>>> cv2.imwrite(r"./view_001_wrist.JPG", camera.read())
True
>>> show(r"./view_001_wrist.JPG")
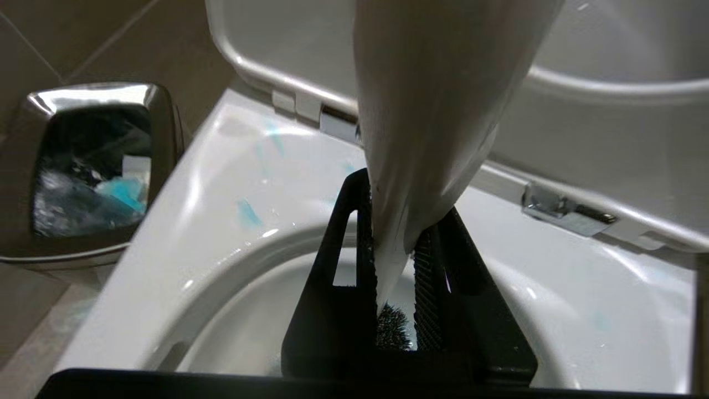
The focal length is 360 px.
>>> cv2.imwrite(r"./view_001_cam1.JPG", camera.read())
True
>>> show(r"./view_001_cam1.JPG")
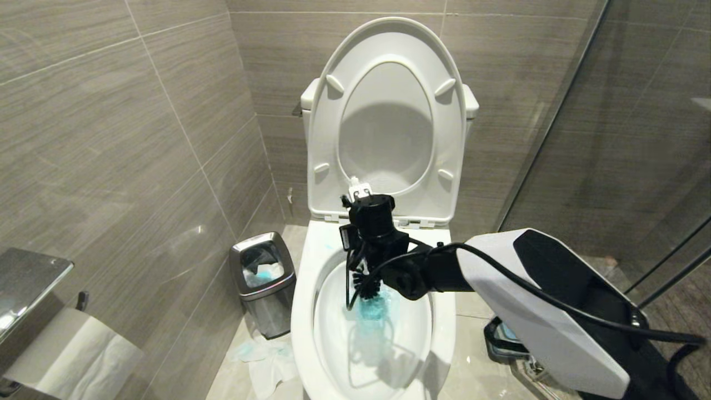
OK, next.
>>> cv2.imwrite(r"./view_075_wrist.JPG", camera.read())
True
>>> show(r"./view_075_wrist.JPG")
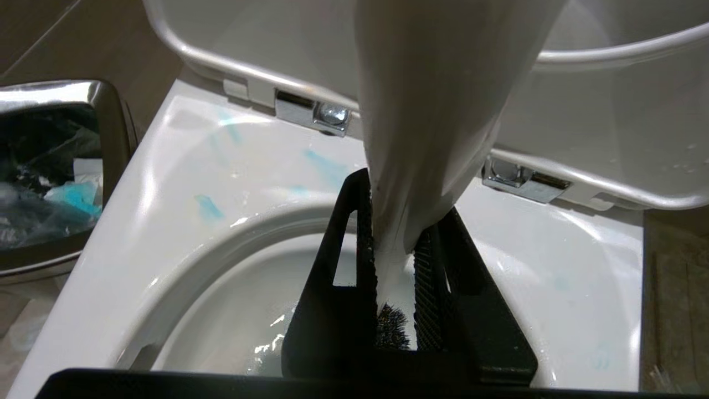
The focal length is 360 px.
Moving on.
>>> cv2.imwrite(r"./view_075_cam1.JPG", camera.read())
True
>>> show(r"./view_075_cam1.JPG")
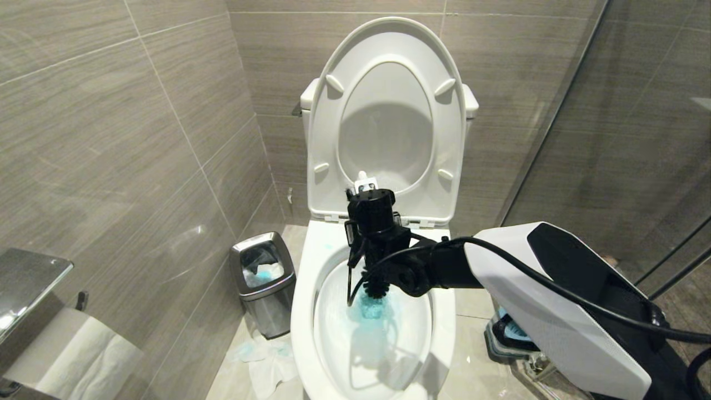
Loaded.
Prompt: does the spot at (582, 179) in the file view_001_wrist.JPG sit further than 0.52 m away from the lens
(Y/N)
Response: N

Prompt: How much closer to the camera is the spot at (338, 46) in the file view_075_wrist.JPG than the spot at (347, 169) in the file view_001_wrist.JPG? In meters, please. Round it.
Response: 0.06 m

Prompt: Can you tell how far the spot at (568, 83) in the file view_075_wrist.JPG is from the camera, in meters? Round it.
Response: 0.20 m

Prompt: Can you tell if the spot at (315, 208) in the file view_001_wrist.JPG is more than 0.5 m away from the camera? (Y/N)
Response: N

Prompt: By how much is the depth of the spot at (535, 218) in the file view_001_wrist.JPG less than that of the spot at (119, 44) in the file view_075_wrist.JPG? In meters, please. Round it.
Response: 0.30 m

